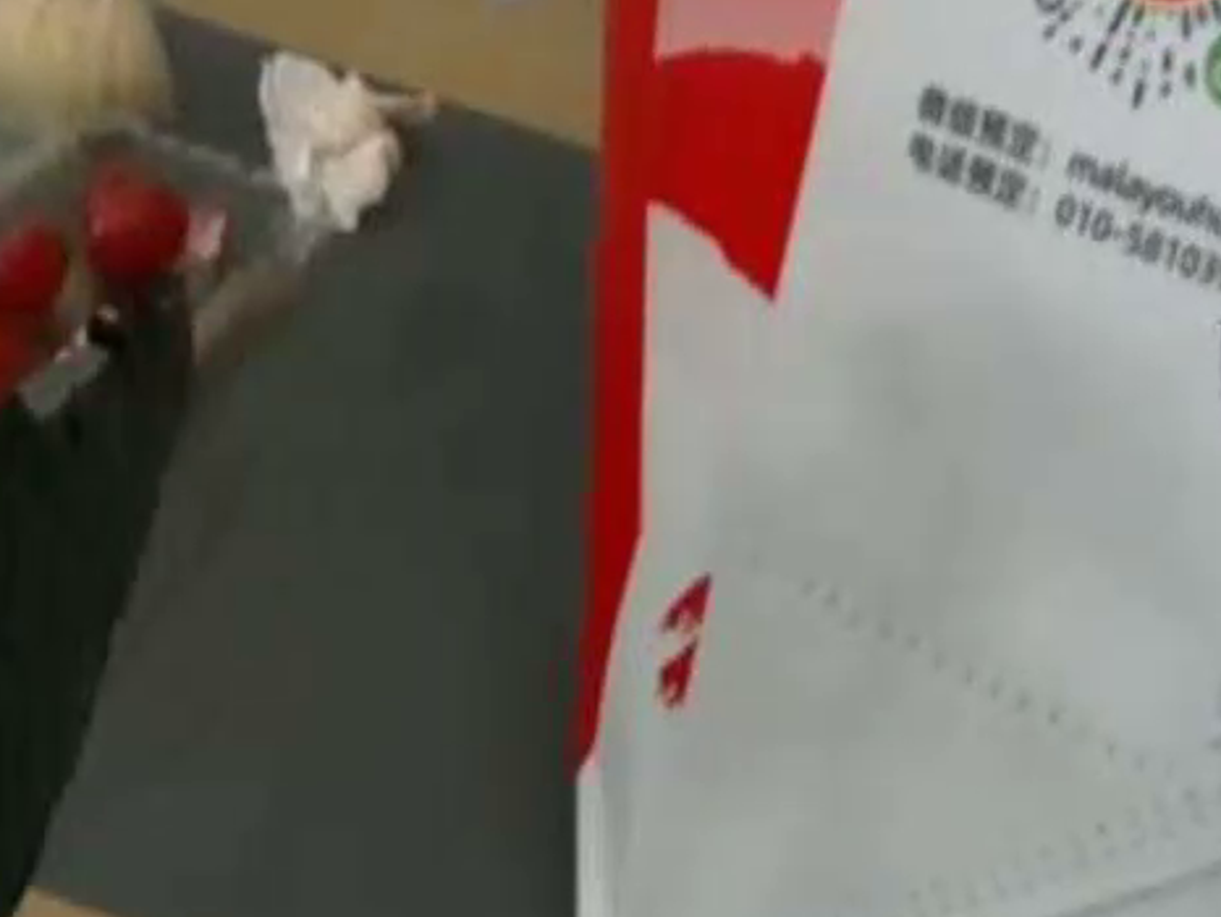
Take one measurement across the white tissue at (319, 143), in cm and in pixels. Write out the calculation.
True span ~ 5.5 cm
Edges: (265, 125), (397, 169)
Apparent span = sqrt((397 - 265)**2 + (169 - 125)**2) = 139 px
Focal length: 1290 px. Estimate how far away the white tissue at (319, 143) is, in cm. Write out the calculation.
Depth = focal length * true span / apparent span = 1290 * 5.5 / 139 = 51.0 cm
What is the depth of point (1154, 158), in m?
0.20
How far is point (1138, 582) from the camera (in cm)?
20.9
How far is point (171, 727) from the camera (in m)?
0.31
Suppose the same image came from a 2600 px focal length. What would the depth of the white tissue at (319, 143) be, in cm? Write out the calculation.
Depth = focal length * true span / apparent span = 2600 * 5.5 / 139 = 102.9 cm
